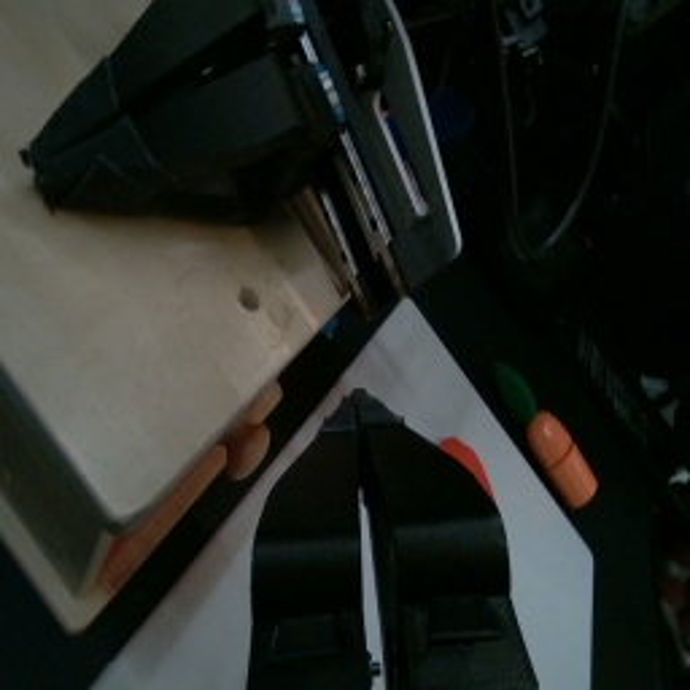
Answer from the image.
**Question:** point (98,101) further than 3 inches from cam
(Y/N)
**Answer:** Y

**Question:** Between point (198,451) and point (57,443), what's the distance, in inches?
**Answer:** The distance is about 1.4 inches.

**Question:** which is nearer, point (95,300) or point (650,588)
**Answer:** I'd say point (95,300).

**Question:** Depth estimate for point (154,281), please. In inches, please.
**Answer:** Somewhere near 5.5 inches.

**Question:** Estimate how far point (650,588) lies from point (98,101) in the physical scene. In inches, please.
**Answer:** My estimate is 21.1 inches.

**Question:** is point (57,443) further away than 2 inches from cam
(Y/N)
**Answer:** Y

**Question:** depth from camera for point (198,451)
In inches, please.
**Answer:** It's about 5.0 inches away.

